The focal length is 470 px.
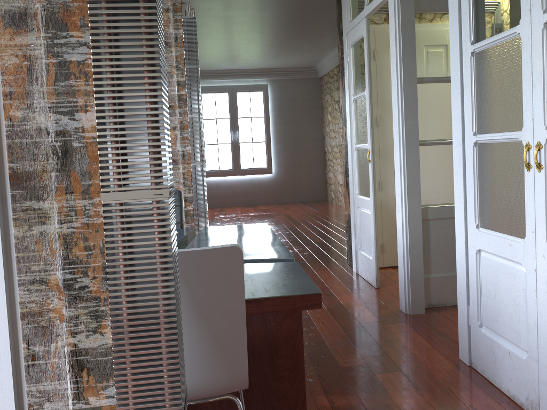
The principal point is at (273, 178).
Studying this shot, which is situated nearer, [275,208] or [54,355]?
[54,355]

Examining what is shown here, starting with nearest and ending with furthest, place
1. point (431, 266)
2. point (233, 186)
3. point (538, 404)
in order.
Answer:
point (538, 404) → point (431, 266) → point (233, 186)

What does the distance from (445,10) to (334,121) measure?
253 inches

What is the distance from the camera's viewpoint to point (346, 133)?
4500 millimetres

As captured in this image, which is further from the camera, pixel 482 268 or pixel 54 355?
pixel 482 268

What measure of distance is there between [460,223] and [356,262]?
2.02 m

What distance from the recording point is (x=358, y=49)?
4002mm

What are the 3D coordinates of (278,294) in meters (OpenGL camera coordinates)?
(0.02, -0.40, -1.63)

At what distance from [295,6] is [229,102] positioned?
4487mm

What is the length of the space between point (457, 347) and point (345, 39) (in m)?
2.77

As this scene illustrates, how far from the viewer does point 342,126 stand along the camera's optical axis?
465 cm

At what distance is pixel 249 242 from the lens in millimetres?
2618

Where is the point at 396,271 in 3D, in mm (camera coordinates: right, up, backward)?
(1136, -858, -4364)

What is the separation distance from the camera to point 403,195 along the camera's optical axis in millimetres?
3196

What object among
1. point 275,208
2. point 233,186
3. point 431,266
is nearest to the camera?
point 431,266

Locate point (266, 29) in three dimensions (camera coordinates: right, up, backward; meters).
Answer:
(-0.10, 2.23, -7.06)

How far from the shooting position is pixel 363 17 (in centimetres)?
375

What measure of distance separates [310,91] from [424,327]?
820 centimetres

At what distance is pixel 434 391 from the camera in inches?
87.0

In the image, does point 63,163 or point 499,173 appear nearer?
point 63,163

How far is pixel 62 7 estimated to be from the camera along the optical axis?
799 millimetres

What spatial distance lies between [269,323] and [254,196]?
8.54 m

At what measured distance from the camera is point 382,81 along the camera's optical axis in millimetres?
4404
